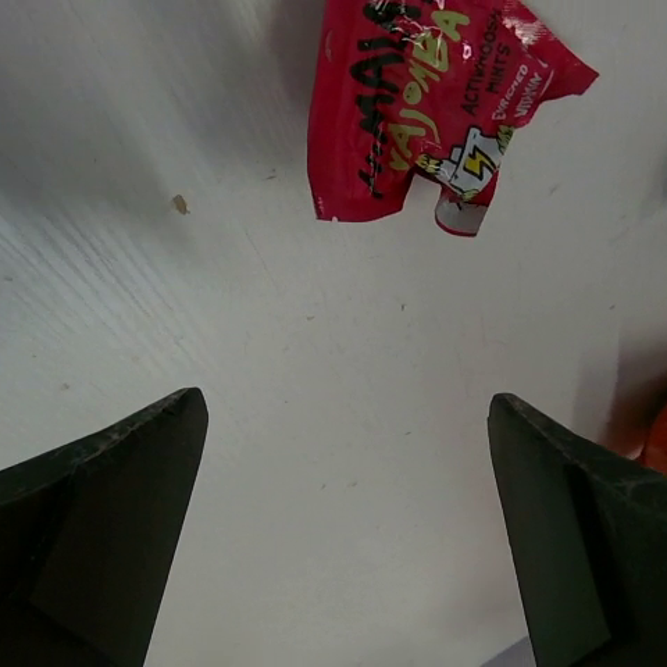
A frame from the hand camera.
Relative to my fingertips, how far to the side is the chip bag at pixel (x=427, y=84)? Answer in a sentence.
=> Taken left-right from the claw, the chip bag at pixel (x=427, y=84) is located 2.4 centimeters to the right.
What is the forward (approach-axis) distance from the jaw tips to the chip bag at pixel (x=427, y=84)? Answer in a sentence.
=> Depth-wise, along the approach, the chip bag at pixel (x=427, y=84) lies in front of the fingers by 8.1 centimeters.
